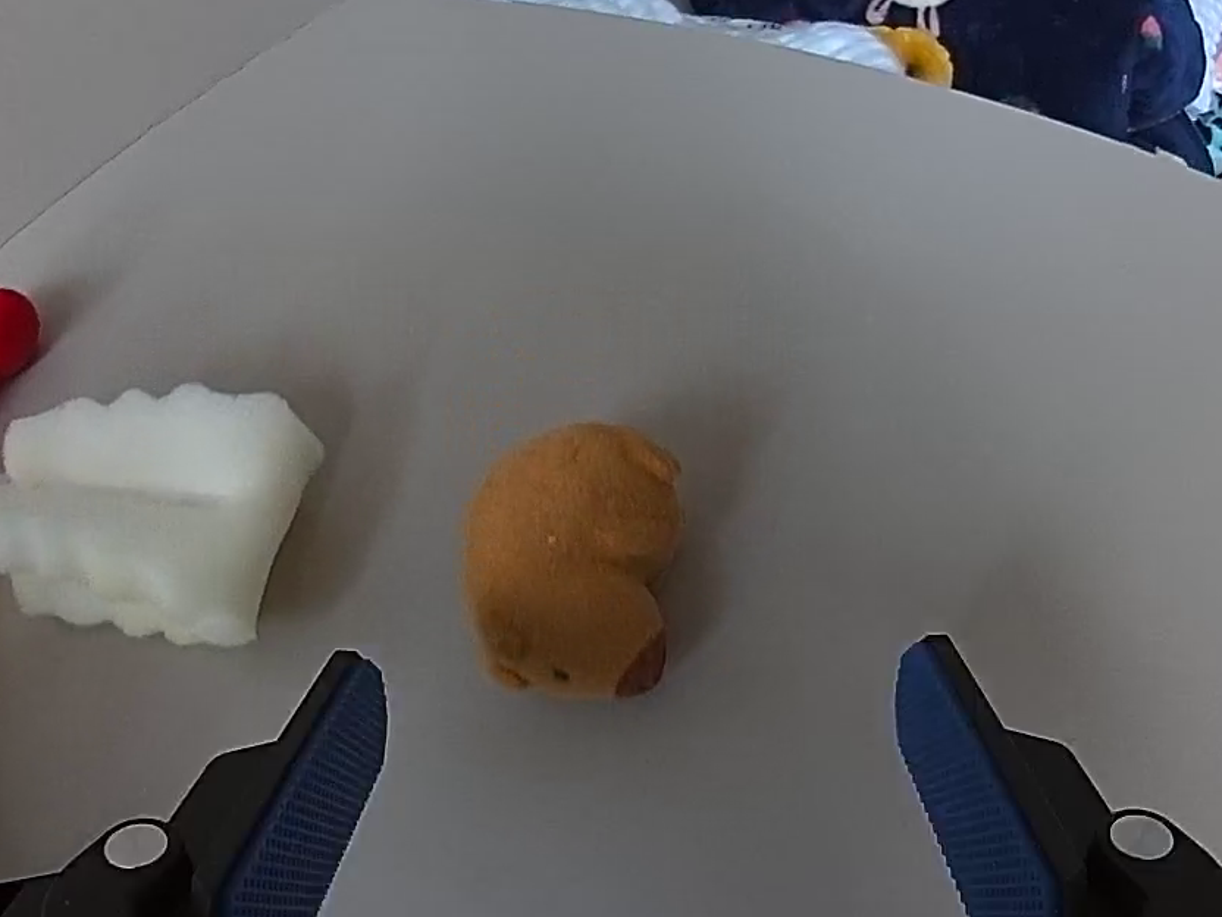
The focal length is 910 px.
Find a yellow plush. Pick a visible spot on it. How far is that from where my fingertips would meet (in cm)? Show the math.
Where the fingertips would meet: pixel (648, 680), depth ≈ 12.9 cm
Yellow plush: pixel (579, 513), depth ≈ 14.1 cm
Forward = object depth − fingertip depth = 14.1 − 12.9 = 1.2 cm
Right of the fingertips ≈ -1.1 cm
Down from the fingertips ≈ -2.4 cm
Distance = √(forward² + right² + down²) = √(1.2² + (-1.1)² + (-2.4)²) = 2.9 cm
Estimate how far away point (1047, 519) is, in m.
0.160
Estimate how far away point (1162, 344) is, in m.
0.183
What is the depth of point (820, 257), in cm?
21.5
